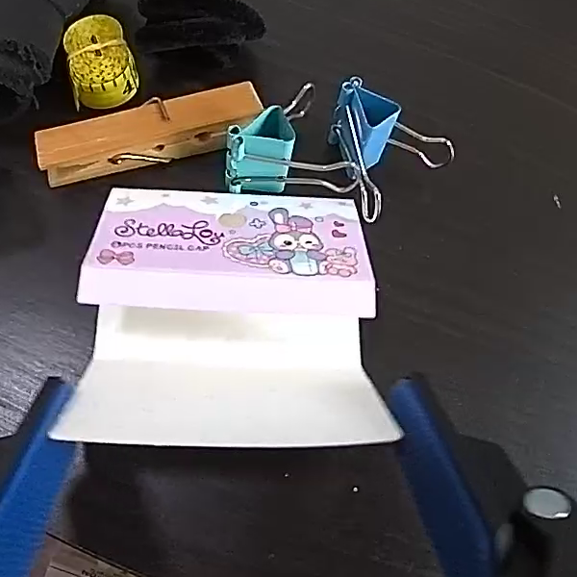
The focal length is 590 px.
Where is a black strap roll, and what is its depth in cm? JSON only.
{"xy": [25, 21], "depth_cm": 14.6}
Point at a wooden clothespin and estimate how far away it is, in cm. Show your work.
Pixel: (150, 146)
Edge pixels: (36, 159), (262, 108)
Size in pixels = √((262 - 36)² + (159 - 108)²) = 232 px
Actual size ≈ 6.1 cm
Depth = focal length · actual size / size in pixels = 590 · 6.1 / 232 = 15.5 cm
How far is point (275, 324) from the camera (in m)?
0.13
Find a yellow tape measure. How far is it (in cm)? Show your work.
Pixel: (99, 62)
Edge pixels: (67, 70), (133, 54)
Size in pixels = √((133 - 67)² + (70 - 54)²) = 68 px
Actual size ≈ 1.9 cm
Depth = focal length · actual size / size in pixels = 590 · 1.9 / 68 = 16.5 cm
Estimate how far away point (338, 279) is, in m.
0.13
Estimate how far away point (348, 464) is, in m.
0.13
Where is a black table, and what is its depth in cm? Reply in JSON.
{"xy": [568, 79], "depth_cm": 17.7}
